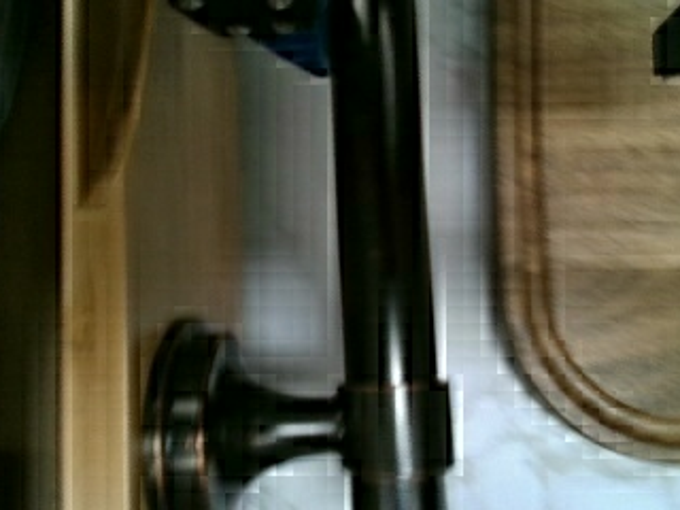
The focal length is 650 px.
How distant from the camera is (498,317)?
22.7 cm

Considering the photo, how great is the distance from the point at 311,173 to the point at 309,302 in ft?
0.15

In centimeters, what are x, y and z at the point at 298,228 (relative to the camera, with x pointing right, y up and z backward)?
(-1.5, 1.0, -23.8)

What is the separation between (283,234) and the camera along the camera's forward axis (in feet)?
0.78

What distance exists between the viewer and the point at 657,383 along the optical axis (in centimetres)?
20.7

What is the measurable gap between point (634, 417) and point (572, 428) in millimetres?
19

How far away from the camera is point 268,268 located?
23.8cm

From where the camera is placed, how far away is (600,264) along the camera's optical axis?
0.21m

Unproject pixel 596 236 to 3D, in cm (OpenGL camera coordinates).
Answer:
(8.4, 0.6, -21.3)

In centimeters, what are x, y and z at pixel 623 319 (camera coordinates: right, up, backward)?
(9.2, -2.1, -21.0)

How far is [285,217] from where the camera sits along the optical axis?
0.24m

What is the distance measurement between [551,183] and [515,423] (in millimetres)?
83

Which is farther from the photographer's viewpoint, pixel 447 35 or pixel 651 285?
pixel 447 35

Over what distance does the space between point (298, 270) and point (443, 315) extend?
0.177ft

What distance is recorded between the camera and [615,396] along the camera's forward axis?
207 millimetres

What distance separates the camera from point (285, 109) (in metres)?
0.24

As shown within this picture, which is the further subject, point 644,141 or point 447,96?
point 447,96

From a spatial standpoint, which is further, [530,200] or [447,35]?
[447,35]

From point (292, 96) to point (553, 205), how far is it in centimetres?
10.2

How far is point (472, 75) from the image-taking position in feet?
0.78

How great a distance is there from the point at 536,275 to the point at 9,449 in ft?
0.52
